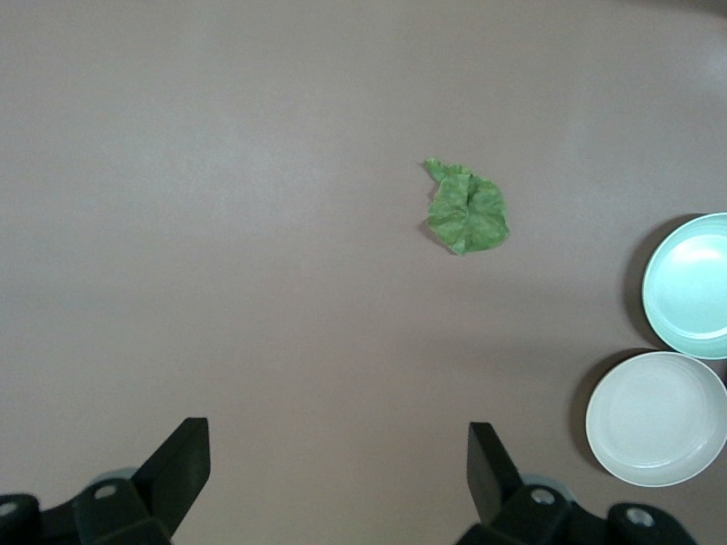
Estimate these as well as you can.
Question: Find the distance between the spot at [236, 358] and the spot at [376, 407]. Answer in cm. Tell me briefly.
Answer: The distance from the spot at [236, 358] to the spot at [376, 407] is 21.4 cm.

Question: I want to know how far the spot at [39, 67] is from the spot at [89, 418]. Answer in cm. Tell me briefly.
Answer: The real-world distance between the spot at [39, 67] and the spot at [89, 418] is approximately 49.7 cm.

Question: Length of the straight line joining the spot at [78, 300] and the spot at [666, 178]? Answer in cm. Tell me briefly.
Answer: Straight-line distance, the spot at [78, 300] to the spot at [666, 178]: 83.6 cm.

